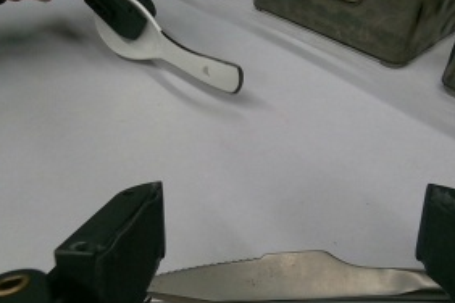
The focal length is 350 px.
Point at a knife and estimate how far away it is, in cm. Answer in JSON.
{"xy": [305, 276], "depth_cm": 13.7}
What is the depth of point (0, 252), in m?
0.159
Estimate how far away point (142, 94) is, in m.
0.232
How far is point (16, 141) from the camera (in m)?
0.213
